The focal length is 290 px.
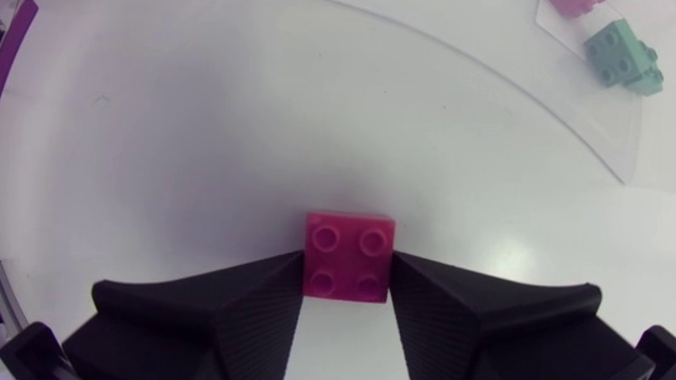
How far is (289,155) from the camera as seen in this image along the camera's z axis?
119 millimetres

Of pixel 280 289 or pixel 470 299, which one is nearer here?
pixel 470 299

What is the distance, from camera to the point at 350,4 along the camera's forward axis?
11.7cm

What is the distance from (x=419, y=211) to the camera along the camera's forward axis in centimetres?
11.5

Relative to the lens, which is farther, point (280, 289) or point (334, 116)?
point (334, 116)

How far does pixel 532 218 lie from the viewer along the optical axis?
111 millimetres

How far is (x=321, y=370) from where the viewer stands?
11.8 centimetres

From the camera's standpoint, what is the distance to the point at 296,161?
119mm

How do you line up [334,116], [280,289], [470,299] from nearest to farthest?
1. [470,299]
2. [280,289]
3. [334,116]

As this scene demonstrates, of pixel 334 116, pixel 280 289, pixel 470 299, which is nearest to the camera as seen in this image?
pixel 470 299

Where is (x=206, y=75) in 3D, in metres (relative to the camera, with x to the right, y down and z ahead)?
(-0.066, -0.056, 0.123)

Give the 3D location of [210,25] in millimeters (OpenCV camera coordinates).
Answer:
(-70, -88, 124)

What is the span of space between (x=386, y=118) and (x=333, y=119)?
2.3 cm

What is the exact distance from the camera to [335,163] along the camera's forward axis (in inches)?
4.64

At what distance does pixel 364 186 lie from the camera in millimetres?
117

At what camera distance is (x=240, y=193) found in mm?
121

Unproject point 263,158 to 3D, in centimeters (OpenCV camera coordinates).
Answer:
(-3.3, -1.4, 12.0)

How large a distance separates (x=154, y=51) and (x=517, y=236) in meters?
0.217

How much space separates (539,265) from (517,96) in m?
0.083

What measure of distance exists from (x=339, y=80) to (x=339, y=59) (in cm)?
1.1

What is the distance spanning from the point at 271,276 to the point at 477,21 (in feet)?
0.483

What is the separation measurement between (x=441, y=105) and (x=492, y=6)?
71 millimetres

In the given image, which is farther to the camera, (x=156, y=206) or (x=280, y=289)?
(x=156, y=206)
